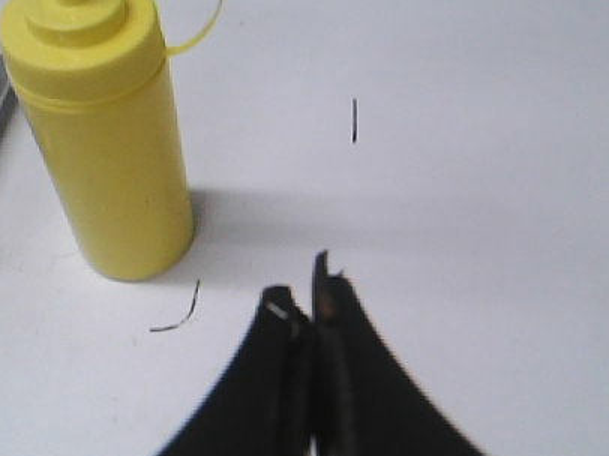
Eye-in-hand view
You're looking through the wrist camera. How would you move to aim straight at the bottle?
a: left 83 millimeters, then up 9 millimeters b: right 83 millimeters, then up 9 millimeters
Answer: a: left 83 millimeters, then up 9 millimeters
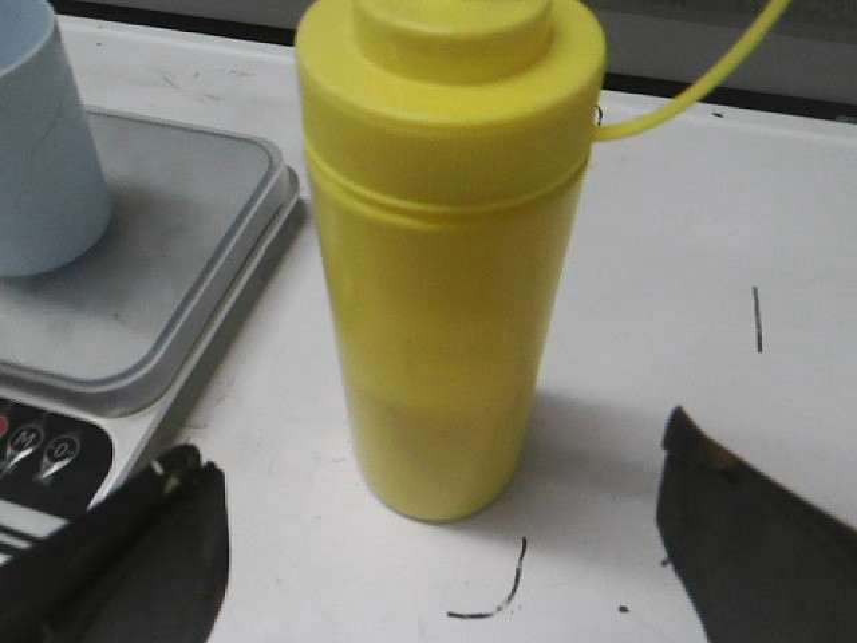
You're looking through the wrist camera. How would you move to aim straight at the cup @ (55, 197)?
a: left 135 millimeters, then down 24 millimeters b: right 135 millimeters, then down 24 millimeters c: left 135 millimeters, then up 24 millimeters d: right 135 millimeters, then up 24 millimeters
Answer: c: left 135 millimeters, then up 24 millimeters
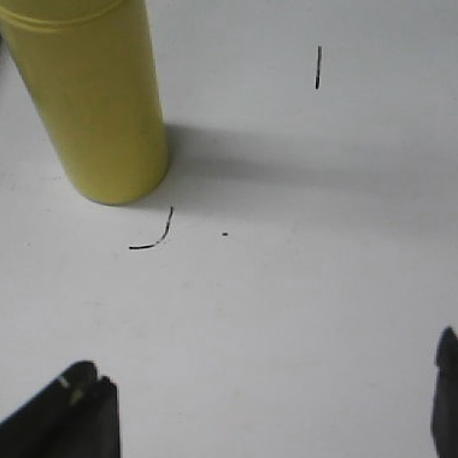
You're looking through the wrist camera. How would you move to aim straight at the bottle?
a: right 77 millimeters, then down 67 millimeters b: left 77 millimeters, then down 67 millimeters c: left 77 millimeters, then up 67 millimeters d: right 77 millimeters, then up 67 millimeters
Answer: c: left 77 millimeters, then up 67 millimeters
